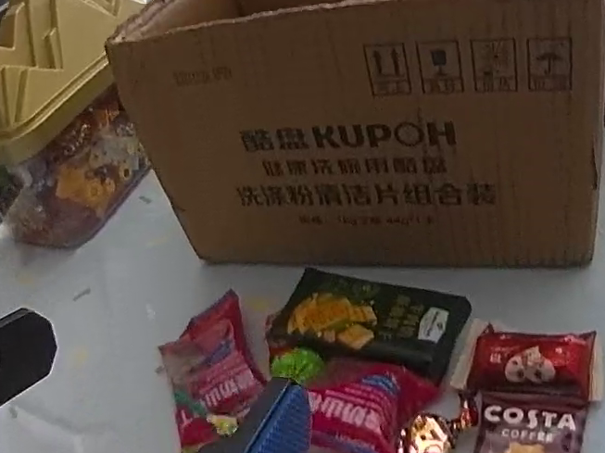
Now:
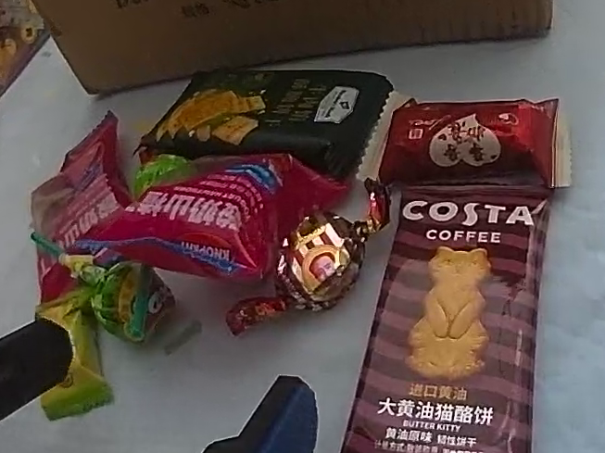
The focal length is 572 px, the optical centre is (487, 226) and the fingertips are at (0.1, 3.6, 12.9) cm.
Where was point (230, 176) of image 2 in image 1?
[367, 387]
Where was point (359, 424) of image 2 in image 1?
out of view
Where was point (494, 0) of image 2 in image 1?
[551, 243]
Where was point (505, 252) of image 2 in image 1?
[556, 448]
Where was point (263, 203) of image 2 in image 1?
[391, 407]
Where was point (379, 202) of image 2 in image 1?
[469, 407]
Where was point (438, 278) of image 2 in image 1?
out of view
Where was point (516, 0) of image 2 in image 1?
[568, 244]
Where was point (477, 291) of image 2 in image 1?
out of view
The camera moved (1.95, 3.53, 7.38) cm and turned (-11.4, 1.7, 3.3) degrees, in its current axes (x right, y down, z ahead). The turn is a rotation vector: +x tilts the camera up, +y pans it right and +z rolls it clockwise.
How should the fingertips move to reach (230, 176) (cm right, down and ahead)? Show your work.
Same point in image 1: (367, 387)
Lens distortion: too large to triangulate
Depth by eye ≈ 14.3 cm
Right of the camera ≈ -7.0 cm
Down from the camera ≈ -1.4 cm
Offset = (right, down, depth) - fingertips = (-7.0, -1.4, 14.3) - (0.1, 3.6, 12.9) = (-7.1, -5.0, 1.4) cm
Would closing now pinch that exact spot? no
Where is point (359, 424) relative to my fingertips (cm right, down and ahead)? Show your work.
Same point in image 1: out of view, so can't triangulate
Depth by eye ≈ 12.6 cm
Right of the camera ≈ -3.0 cm
Down from the camera ≈ 4.6 cm
Offset = (right, down, depth) - fingertips = (-3.0, 4.6, 12.6) - (0.1, 3.6, 12.9) = (-3.1, 1.0, -0.3) cm
Would closing now pinch that exact spot? maybe
